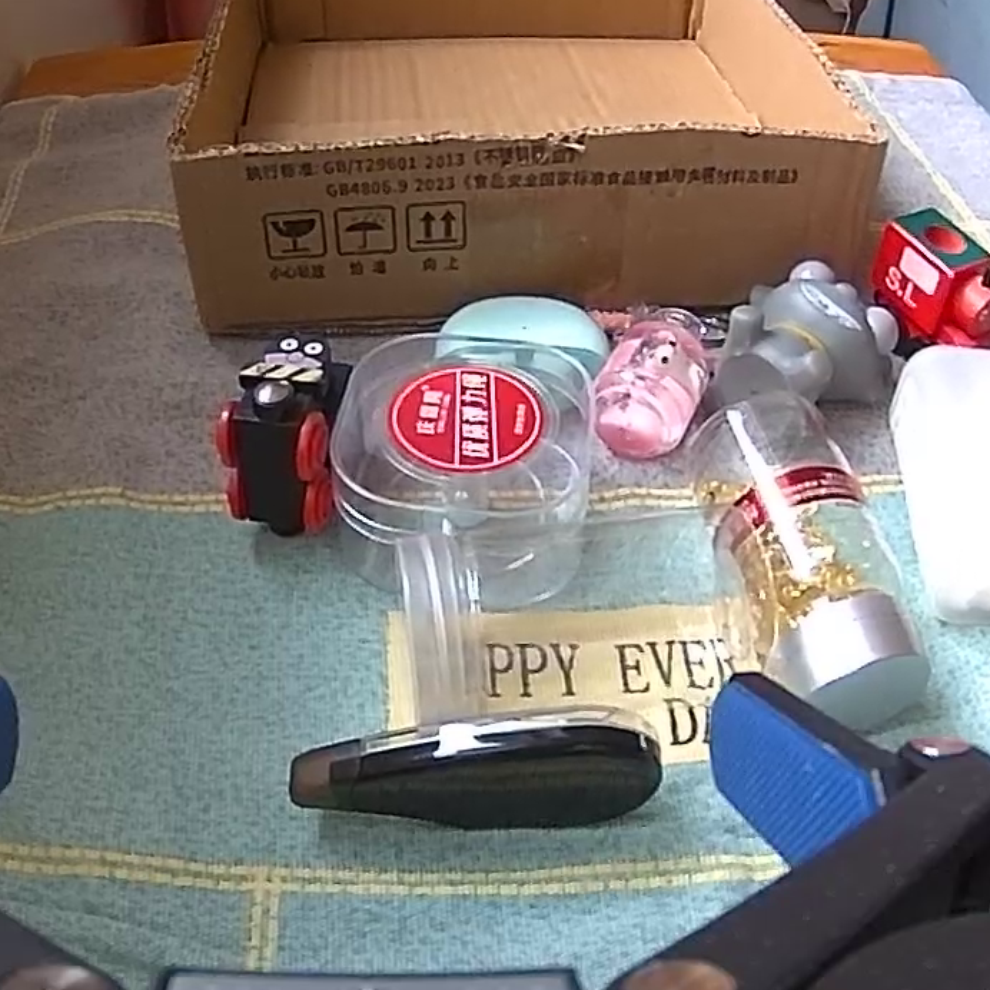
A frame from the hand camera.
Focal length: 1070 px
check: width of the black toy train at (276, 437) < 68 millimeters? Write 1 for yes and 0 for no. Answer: 1
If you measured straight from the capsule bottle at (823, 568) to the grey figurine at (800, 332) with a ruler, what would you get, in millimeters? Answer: roughly 108 millimeters
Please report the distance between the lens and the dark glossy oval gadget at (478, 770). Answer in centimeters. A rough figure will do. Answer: Estimated at 23 centimeters.
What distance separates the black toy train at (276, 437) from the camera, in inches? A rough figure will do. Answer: 12 inches.
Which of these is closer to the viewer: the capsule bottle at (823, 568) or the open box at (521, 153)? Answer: The capsule bottle is nearer.
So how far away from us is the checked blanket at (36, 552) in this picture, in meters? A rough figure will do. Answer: Estimated at 0.33 meters.
